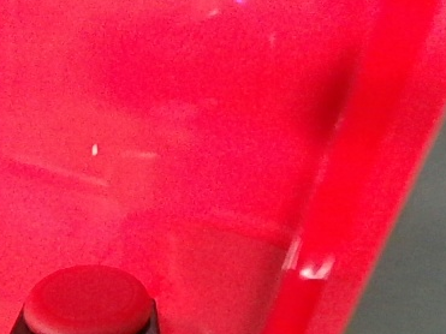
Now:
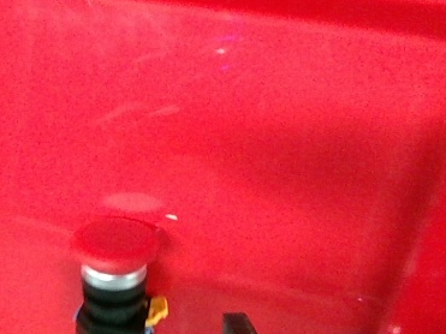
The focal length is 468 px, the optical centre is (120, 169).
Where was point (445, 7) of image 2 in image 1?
out of view
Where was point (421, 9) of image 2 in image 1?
out of view
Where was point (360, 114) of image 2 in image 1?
[266, 46]
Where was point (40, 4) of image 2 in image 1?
out of view
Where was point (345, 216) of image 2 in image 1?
[255, 145]
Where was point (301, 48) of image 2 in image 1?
out of view
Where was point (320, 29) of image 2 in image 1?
out of view
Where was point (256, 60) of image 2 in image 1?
out of view
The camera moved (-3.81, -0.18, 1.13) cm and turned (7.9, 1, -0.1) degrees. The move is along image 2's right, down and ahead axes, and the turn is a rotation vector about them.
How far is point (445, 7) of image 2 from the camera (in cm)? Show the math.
Same point in image 1: out of view, so can't triangulate
Estimated depth ≈ 15.0 cm
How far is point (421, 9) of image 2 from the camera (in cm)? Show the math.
Same point in image 1: out of view, so can't triangulate
Estimated depth ≈ 15.4 cm
